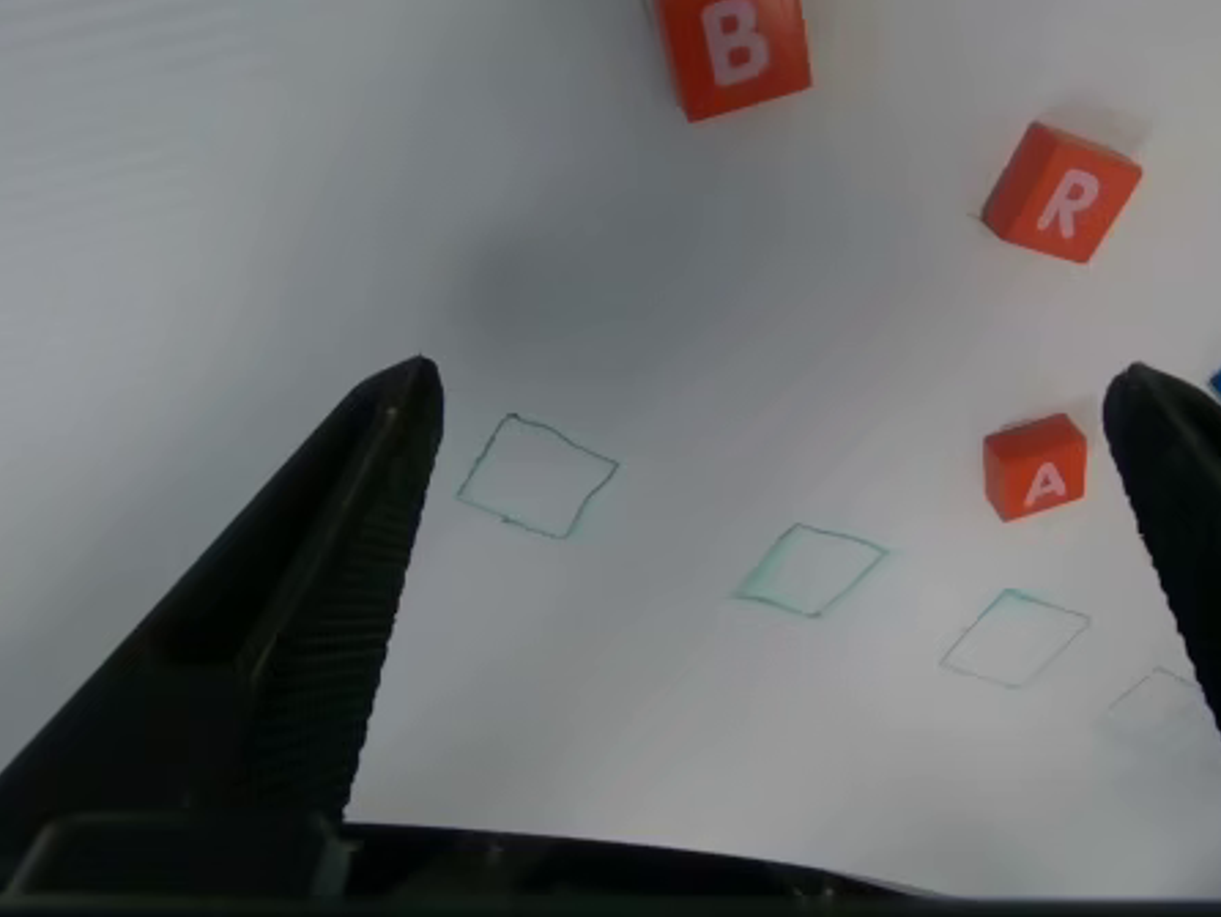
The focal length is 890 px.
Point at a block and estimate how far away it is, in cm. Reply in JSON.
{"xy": [1063, 187], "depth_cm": 23.2}
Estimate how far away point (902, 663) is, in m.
0.376
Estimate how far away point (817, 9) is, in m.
0.209
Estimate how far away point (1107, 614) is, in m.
0.385
